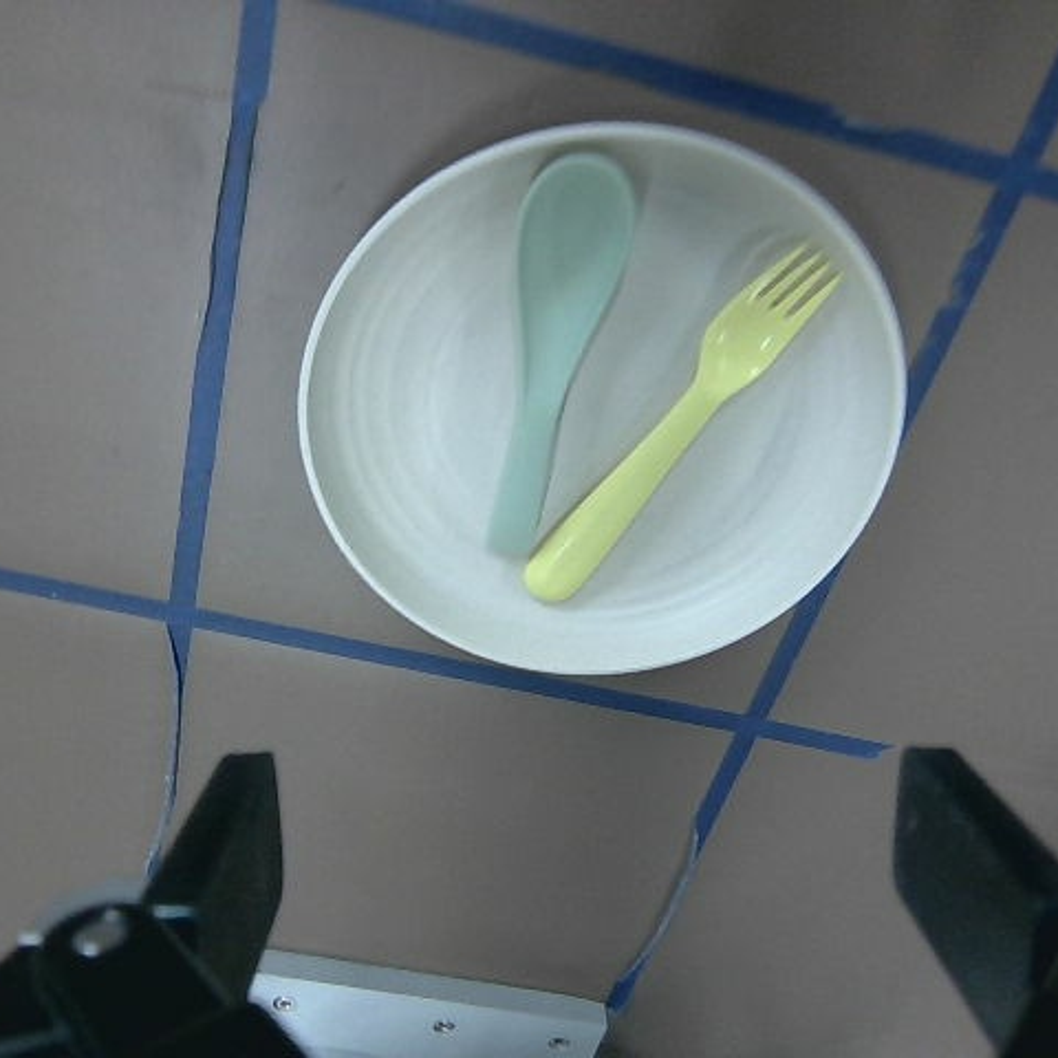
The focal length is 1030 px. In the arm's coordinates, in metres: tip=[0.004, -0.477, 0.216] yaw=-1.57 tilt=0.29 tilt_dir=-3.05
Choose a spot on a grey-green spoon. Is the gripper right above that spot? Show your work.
Grey-green spoon: pixel (547, 331)
Spot straight below the gripper: (539, 338)
Error right in the image ~ 0.003 m
Error up in the image ~ 0.002 m
Image right, in the arm's axes = (cos(yaw), sin(yaw)) = (cos(-1.57), sin(-1.57)) = (0.001, -1.000)
Image up, in the arm's axes = (-sin(yaw), cos(yaw)) = (1.000, 0.001)
Move = error right * image right + error up * image up = 0.003 * (0.001, -1.000) + 0.002 * (1.000, 0.001) = (0.002, -0.003) m
New position = tip + move = (0.004, -0.477) + (0.002, -0.003) = (0.006, -0.480) m
Length of the move = sqrt(0.002**2 + (-0.003)**2) = 0.004 m
Lined up (within 0.02 m)? 0.004 < 0.02, so yes
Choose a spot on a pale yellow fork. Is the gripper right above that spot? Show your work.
Pale yellow fork: pixel (682, 419)
Spot straight below the gripper: (539, 338)
Error right in the image ~ 0.049 m
Error up in the image ~ -0.028 m
Image right, in the arm's axes = (cos(yaw), sin(yaw)) = (cos(-1.57), sin(-1.57)) = (0.001, -1.000)
Image up, in the arm's axes = (-sin(yaw), cos(yaw)) = (1.000, 0.001)
Move = error right * image right + error up * image up = 0.049 * (0.001, -1.000) + (-0.028) * (1.000, 0.001) = (-0.028, -0.049) m
New position = tip + move = (0.004, -0.477) + (-0.028, -0.049) = (-0.024, -0.526) m
Length of the move = sqrt((-0.028)**2 + (-0.049)**2) = 0.056 m
Lined up (within 0.02 m)? 0.056 >= 0.02, so no
